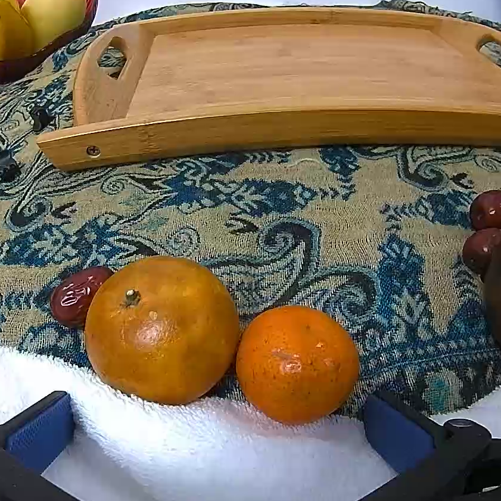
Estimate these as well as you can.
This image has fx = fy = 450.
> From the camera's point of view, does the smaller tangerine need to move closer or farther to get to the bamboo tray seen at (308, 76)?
farther
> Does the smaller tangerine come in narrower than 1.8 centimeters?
No.
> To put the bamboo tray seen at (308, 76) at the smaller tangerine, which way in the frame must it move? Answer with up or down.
down
